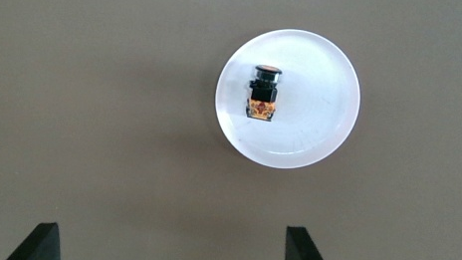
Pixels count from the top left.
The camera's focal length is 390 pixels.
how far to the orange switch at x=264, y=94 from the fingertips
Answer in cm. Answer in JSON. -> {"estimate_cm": 34.5}
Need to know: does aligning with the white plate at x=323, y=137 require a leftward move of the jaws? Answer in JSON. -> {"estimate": false}
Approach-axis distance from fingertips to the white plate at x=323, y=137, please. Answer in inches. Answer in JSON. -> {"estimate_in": 13.8}
